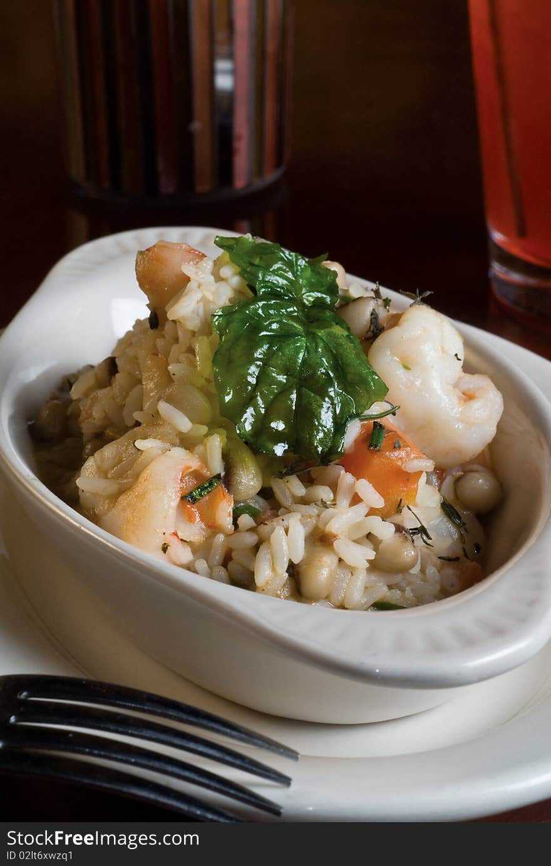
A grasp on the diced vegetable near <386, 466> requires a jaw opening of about 21 millimeters.
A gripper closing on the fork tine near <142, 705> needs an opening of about 4 millimeters.
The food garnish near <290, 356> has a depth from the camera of 356 millimeters.
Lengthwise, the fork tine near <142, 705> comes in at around 57 millimeters.
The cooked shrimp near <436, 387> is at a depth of 372 millimeters.
